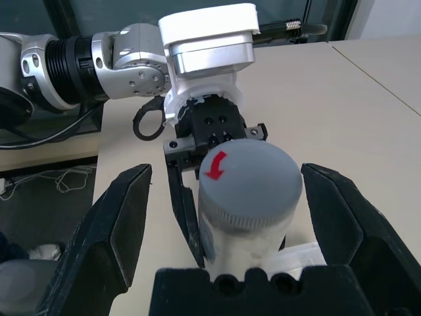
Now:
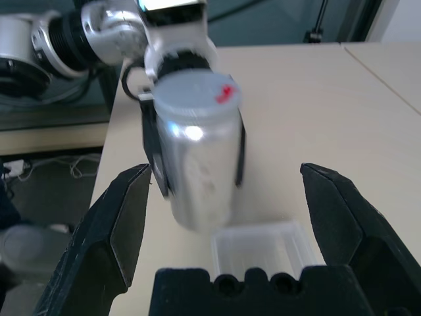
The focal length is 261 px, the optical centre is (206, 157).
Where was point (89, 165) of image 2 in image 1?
[75, 178]
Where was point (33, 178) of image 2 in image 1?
[17, 196]
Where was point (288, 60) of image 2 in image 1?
[279, 63]
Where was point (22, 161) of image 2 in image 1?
[3, 180]
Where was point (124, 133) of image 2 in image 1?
[120, 154]
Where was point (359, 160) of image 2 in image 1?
[364, 169]
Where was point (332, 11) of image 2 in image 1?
[311, 8]
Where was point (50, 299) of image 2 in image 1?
on the gripper
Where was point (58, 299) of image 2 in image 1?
on the gripper
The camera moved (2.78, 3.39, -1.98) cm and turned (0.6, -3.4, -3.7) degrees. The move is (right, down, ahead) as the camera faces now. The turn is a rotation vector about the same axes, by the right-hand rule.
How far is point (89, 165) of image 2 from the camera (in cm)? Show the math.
In image 1: (75, 178)
Lens distortion: small
With the camera's turn undone = (75, 178) rotated by (-0.6, 3.4, 3.7) degrees = (93, 172)
Shift in y = 172 - 165 = 7 px, too small to triangulate
Estimated depth: about 126.1 cm
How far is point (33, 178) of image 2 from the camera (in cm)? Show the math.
In image 1: (17, 196)
Lens distortion: small
With the camera's turn undone = (17, 196) rotated by (-0.6, 3.4, 3.7) degrees = (37, 186)
Shift in y = 186 - 178 = 8 px, too small to triangulate
Estimated depth: about 119.8 cm
